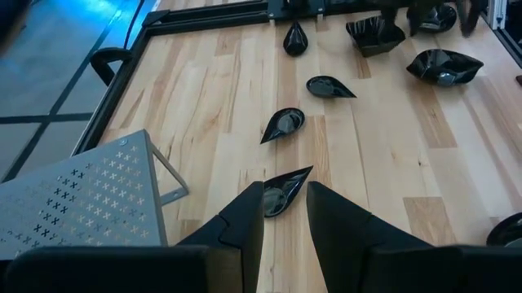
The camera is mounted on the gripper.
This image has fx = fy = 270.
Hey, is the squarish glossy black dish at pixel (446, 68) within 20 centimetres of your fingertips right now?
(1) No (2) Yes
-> 1
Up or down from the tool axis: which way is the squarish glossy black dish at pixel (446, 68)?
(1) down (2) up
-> 2
